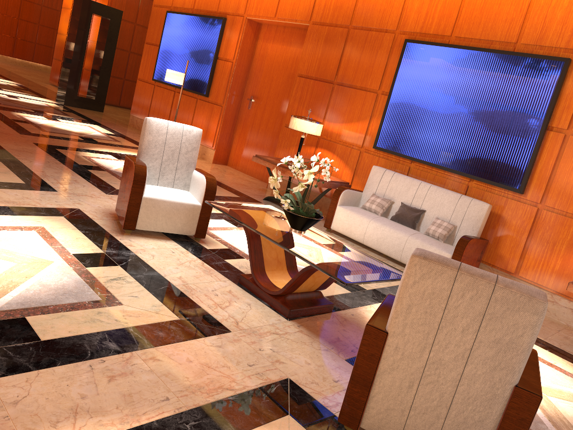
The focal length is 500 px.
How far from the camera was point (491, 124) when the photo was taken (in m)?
5.55

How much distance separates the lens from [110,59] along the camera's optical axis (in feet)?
39.7

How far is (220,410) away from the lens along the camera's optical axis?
7.40 feet

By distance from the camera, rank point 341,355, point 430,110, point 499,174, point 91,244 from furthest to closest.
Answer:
point 430,110 > point 499,174 > point 91,244 > point 341,355

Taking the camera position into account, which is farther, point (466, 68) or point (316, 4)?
point (316, 4)

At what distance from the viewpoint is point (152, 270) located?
11.8ft

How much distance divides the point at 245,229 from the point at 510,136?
10.9 ft

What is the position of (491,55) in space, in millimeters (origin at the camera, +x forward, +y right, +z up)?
(5601, 2310, 1581)

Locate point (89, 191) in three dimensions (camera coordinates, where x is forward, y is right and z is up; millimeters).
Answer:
(5181, -2055, 41)

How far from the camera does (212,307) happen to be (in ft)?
10.7

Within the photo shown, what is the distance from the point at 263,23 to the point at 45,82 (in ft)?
36.1

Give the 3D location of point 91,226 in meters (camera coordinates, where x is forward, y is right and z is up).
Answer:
(4.16, -1.64, -0.26)

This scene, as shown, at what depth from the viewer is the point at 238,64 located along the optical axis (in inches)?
347

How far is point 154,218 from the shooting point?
4246 mm

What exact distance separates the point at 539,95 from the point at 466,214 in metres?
1.45

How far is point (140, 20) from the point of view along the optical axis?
14.3m

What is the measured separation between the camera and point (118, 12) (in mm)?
11898

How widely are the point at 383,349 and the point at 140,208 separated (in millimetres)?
2658

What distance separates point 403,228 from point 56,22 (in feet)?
69.6

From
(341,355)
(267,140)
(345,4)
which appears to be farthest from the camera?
(267,140)

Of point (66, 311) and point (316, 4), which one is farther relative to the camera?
point (316, 4)

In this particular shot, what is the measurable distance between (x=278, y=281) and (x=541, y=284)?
10.1 feet

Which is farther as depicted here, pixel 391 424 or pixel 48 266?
pixel 48 266
